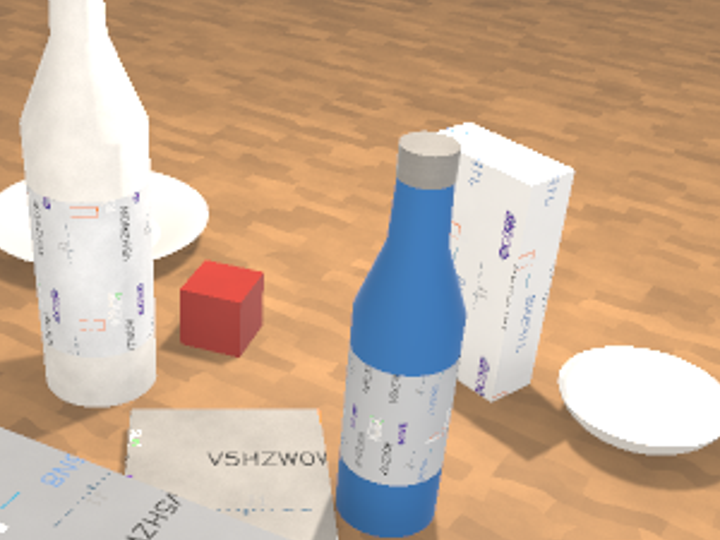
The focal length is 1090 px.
the spot at pixel (x=426, y=243) depth: 54.9cm
camera depth of the spot at pixel (x=92, y=253): 65.5cm
camera range to the spot at pixel (x=387, y=478): 60.6cm
the spot at pixel (x=320, y=450) camera distance: 67.0cm
